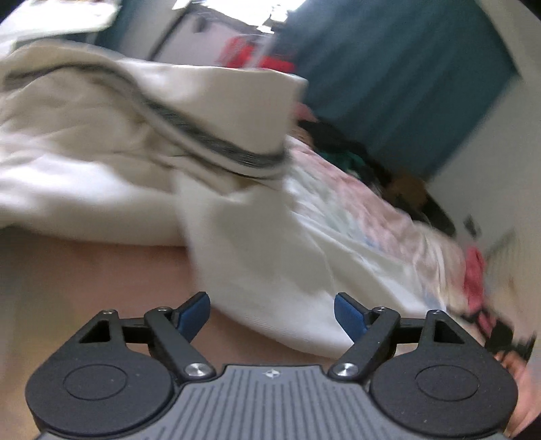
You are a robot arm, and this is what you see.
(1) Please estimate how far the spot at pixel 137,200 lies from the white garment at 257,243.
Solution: Around 11.3 centimeters.
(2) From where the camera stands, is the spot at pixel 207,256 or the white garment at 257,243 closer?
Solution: The spot at pixel 207,256 is closest.
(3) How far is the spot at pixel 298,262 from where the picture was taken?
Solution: Estimated at 25.6 centimeters.
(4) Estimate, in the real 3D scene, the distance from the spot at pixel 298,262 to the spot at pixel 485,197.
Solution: Looks like 209.0 centimeters.
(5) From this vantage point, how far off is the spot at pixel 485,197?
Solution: I'd estimate 145.0 centimeters.
